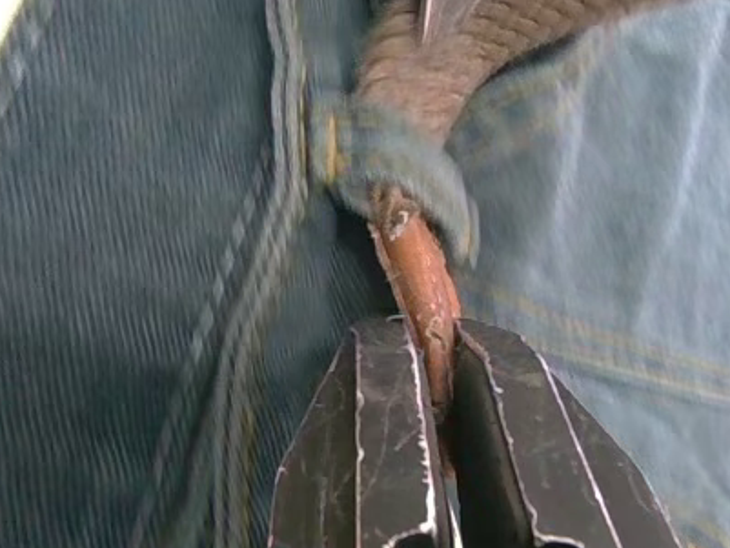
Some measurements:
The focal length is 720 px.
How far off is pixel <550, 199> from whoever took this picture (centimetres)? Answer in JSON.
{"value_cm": 15}
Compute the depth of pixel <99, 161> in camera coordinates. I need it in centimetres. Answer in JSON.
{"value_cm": 9}
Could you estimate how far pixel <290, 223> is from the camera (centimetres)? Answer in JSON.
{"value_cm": 10}
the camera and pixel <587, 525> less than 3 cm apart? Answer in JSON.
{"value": false}
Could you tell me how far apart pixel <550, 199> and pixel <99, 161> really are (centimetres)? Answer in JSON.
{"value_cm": 9}
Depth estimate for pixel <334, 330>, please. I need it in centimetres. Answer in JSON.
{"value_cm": 11}
